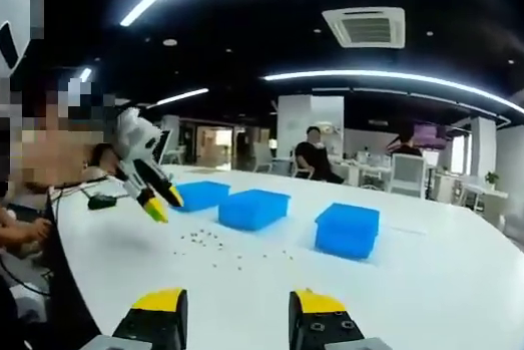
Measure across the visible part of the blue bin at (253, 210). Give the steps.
Actual span ≈ 17.4 cm
Edges: (218, 210), (287, 210)
Span in pixels = 287 − 218 = 69 px
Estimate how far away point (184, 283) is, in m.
0.26
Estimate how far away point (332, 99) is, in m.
3.74
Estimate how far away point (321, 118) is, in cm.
389.9
